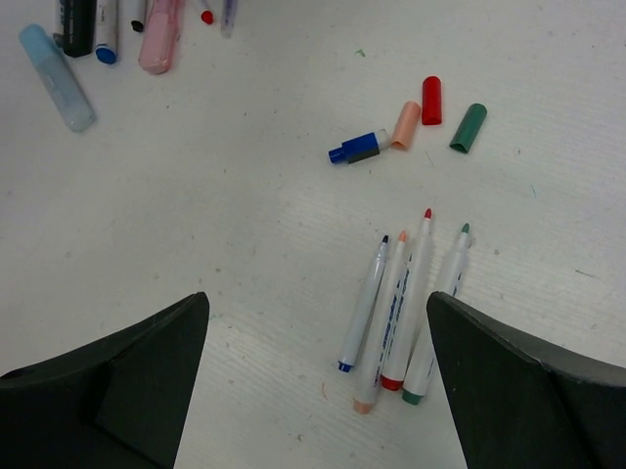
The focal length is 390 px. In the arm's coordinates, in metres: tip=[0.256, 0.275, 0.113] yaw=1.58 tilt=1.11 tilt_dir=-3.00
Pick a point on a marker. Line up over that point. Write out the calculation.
Marker: at (362, 315)
Where the gripper would land: (358, 301)
Gap right in the picture: about 0.003 m
Gap up in the picture: about -0.009 m
Picture right, in the arm's axes = (cos(yaw), sin(yaw)) = (cos(1.58), sin(1.58)) = (-0.009, 1.000)
Picture up, in the arm's axes = (-sin(yaw), cos(yaw)) = (-1.000, -0.009)
Move = gap right * picture right + gap up * picture up = 0.003 * (-0.009, 1.000) + (-0.009) * (-1.000, -0.009) = (0.009, 0.003) m
New position = tip + move = (0.256, 0.275) + (0.009, 0.003) = (0.265, 0.278) m
Length of the move = sqrt(0.009^2 + 0.003^2) = 0.009 m
Lined up before the move (within 0.02 m)? 0.009 < 0.02, so yes
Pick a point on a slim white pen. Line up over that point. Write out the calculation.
Slim white pen: at (368, 376)
Where the gripper would land: (358, 301)
Gap right in the picture: about 0.006 m
Gap up in the picture: about -0.045 m
Picture right, in the arm's axes = (cos(yaw), sin(yaw)) = (cos(1.58), sin(1.58)) = (-0.009, 1.000)
Picture up, in the arm's axes = (-sin(yaw), cos(yaw)) = (-1.000, -0.009)
Move = gap right * picture right + gap up * picture up = 0.006 * (-0.009, 1.000) + (-0.045) * (-1.000, -0.009) = (0.045, 0.006) m
New position = tip + move = (0.256, 0.275) + (0.045, 0.006) = (0.301, 0.281) m
Length of the move = sqrt(0.045^2 + 0.006^2) = 0.045 m
Lined up before the move (within 0.02 m)? 0.045 >= 0.02, so no
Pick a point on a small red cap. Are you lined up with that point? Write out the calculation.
Small red cap: at (389, 385)
Where the gripper would land: (358, 301)
Gap right in the picture: about 0.019 m
Gap up in the picture: about -0.050 m
Picture right, in the arm's axes = (cos(yaw), sin(yaw)) = (cos(1.58), sin(1.58)) = (-0.009, 1.000)
Picture up, in the arm's axes = (-sin(yaw), cos(yaw)) = (-1.000, -0.009)
Move = gap right * picture right + gap up * picture up = 0.019 * (-0.009, 1.000) + (-0.050) * (-1.000, -0.009) = (0.050, 0.019) m
New position = tip + move = (0.256, 0.275) + (0.050, 0.019) = (0.306, 0.294) m
Length of the move = sqrt(0.050^2 + 0.019^2) = 0.053 m
Lined up (within 0.02 m)? 0.053 >= 0.02, so no
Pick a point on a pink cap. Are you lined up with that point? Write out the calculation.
Pink cap: at (409, 116)
Where the gripper would land: (358, 301)
Gap right in the picture: about 0.038 m
Gap up in the picture: about 0.119 m
Picture right, in the arm's axes = (cos(yaw), sin(yaw)) = (cos(1.58), sin(1.58)) = (-0.009, 1.000)
Picture up, in the arm's axes = (-sin(yaw), cos(yaw)) = (-1.000, -0.009)
Move = gap right * picture right + gap up * picture up = 0.038 * (-0.009, 1.000) + 0.119 * (-1.000, -0.009) = (-0.119, 0.037) m
New position = tip + move = (0.256, 0.275) + (-0.119, 0.037) = (0.137, 0.312) m
Length of the move = sqrt((-0.119)^2 + 0.037^2) = 0.125 m
Lined up (within 0.02 m)? 0.125 >= 0.02, so no
